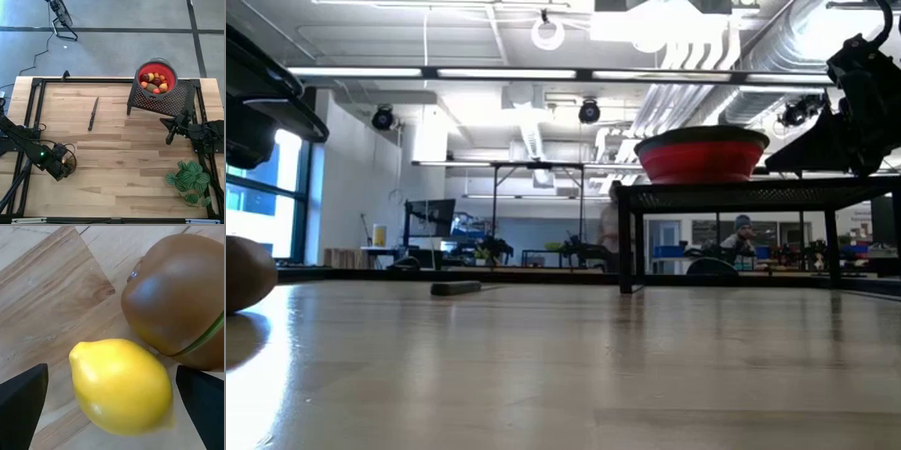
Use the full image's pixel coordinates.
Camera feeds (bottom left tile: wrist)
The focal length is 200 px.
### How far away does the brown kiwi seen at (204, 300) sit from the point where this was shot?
3.0 in

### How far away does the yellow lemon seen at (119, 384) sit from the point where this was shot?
3.3 in

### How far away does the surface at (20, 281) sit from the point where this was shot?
3.9 in

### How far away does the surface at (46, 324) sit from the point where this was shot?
4.2 in

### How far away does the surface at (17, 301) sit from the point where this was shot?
4.0 in

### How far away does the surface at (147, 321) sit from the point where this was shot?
3.2 in

